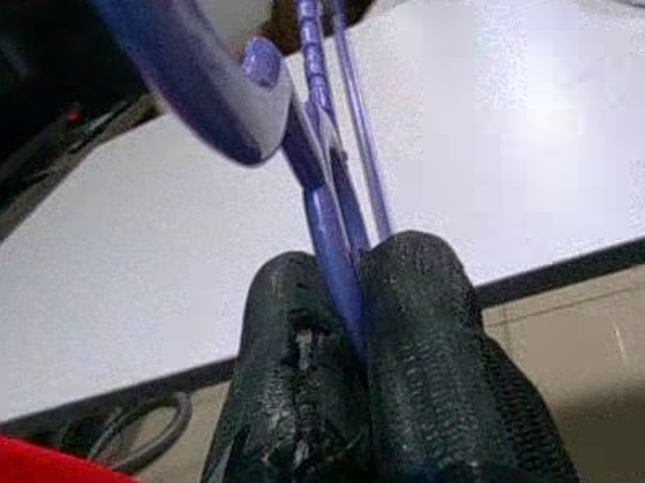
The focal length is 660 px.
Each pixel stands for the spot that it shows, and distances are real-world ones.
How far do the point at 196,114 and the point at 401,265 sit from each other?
3.4 cm

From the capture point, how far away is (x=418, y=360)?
0.065m

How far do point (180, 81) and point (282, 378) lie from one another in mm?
30

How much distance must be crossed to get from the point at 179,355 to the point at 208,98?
1.169 ft

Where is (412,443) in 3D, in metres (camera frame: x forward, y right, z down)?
(0.059, 0.008, 0.018)

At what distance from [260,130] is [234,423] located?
0.029 meters

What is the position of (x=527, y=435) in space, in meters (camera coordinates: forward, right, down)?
(0.061, 0.019, 0.018)

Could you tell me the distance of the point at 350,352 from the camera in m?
0.073

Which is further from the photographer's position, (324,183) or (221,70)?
(324,183)

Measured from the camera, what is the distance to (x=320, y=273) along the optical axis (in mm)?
86

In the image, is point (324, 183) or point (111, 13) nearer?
point (111, 13)

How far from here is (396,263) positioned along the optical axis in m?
0.083

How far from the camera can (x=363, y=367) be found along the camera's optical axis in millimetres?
73

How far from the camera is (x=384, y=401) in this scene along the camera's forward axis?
6.4 centimetres

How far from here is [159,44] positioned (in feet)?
0.190

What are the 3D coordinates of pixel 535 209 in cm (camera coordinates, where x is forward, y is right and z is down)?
(37.3, 12.1, -1.8)

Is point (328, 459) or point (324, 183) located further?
point (324, 183)

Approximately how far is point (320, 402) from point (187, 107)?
0.031 m

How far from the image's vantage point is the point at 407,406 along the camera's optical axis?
0.062 m

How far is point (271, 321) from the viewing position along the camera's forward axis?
75 mm

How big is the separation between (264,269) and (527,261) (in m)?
0.275
